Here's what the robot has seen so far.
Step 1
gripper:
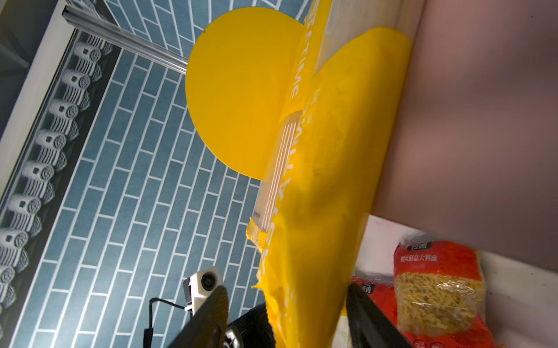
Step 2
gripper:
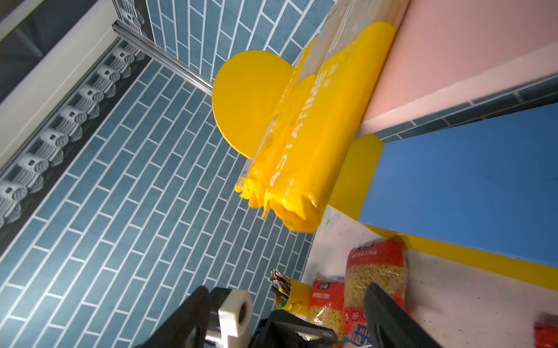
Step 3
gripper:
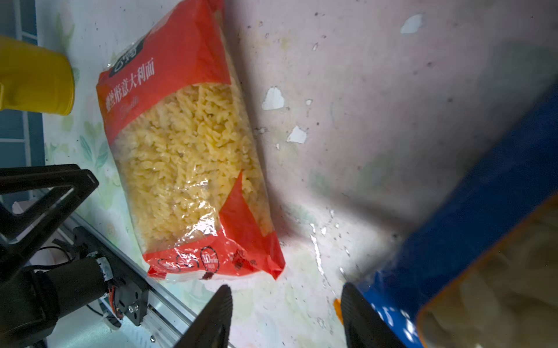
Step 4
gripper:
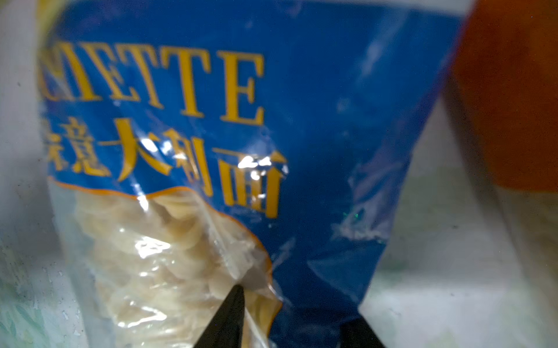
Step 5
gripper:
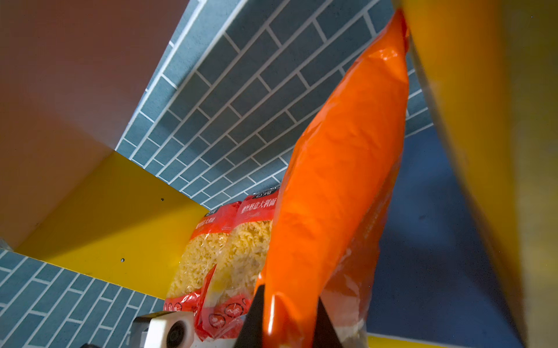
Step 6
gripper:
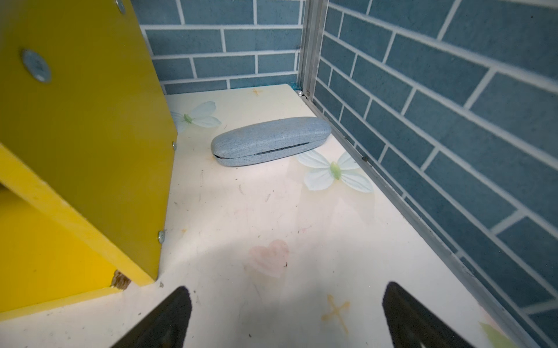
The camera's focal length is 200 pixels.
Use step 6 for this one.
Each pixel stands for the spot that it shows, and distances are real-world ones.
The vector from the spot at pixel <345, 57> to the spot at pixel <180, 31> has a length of 0.284 m.
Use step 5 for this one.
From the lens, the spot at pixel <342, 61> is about 0.337 m away.
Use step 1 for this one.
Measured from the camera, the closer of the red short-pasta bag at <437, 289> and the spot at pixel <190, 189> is the red short-pasta bag at <437, 289>.
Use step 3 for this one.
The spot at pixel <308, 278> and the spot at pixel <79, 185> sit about 0.194 m from each other.
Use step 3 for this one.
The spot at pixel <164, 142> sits 0.156 m from the camera.
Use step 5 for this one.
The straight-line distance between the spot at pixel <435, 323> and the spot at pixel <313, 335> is 0.136 m.
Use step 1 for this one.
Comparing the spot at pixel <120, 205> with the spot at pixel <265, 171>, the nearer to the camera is the spot at pixel <265, 171>.
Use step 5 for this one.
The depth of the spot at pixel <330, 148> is 0.073 m.
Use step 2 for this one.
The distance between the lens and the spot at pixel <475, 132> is 0.329 m.
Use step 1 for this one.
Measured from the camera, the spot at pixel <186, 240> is 0.595 m away.
